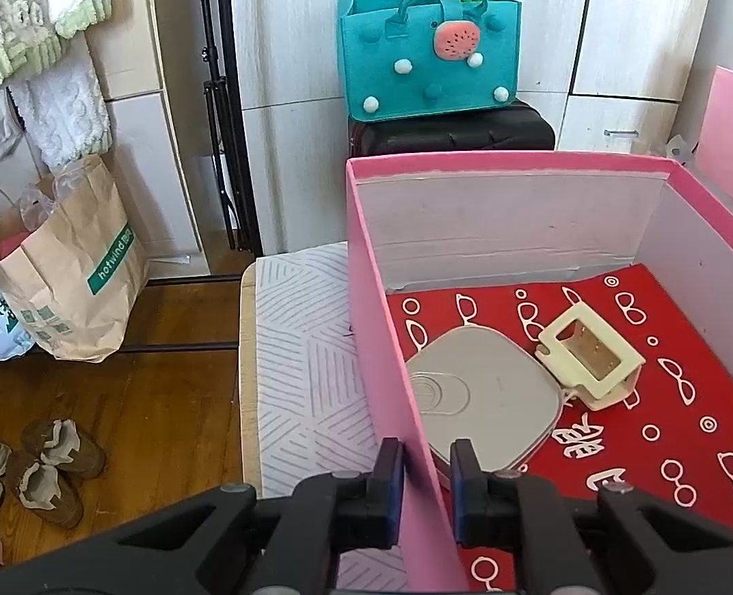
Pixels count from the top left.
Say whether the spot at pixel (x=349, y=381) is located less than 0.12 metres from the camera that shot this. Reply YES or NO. NO
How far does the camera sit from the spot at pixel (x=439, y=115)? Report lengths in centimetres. I'd estimate 84.6 centimetres.
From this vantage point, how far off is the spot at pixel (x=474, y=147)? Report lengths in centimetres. Roughly 82.5 centimetres.
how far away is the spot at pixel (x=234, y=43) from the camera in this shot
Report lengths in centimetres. About 84.1 centimetres from the camera.
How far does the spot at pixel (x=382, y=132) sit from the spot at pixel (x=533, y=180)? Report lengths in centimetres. Approximately 59.3 centimetres.
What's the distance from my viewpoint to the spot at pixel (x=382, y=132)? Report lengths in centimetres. 81.7 centimetres, roughly.
